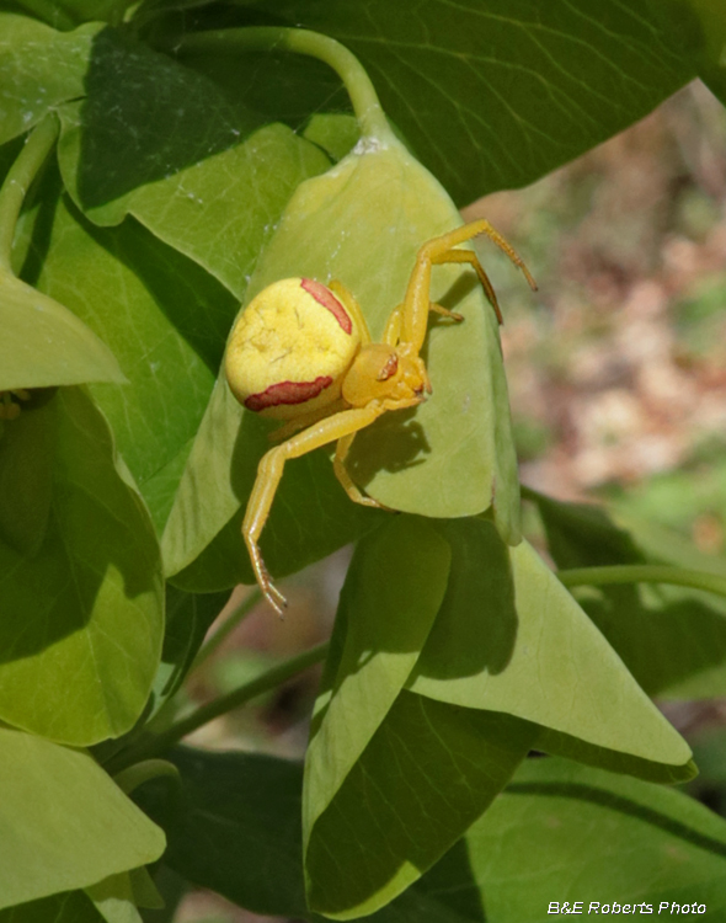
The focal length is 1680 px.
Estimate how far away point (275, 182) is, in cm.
8.8
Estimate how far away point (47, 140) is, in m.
0.09
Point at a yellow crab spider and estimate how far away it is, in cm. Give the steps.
Location: (332, 367)
Edge pixels: (244, 537), (473, 223)
Size in the image = sqrt((473 - 244)^2 + (537 - 223)^2) = 389 px
True size ≈ 1.9 cm
Distance from the camera = focal length * true size / size in the image = 1680 * 1.9 / 389 = 8.2 cm
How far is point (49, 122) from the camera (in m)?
0.09
